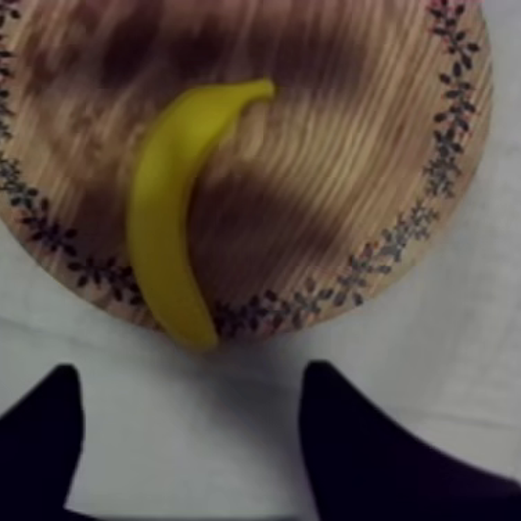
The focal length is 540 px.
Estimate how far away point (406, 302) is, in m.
0.301
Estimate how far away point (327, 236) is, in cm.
29.0
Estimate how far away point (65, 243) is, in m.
0.304
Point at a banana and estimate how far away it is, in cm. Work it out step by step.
Location: (191, 125)
Edges: (160, 326), (215, 87)
Size in pixels = √((215 - 160)² + (326 - 87)²) = 245 px
Real size ≈ 12.7 cm
Distance from the camera = focal length × real size / size in pixels = 540 × 12.7 / 245 = 28.0 cm
